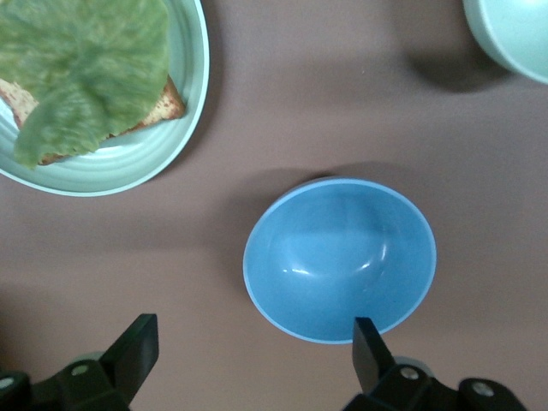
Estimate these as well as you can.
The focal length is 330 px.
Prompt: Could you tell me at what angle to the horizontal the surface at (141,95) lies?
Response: About 21°

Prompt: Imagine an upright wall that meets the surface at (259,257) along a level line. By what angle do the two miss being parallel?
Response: About 22°

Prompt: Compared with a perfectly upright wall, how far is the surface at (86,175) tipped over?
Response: About 53°

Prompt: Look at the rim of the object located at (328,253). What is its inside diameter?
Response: About 12.9 centimeters

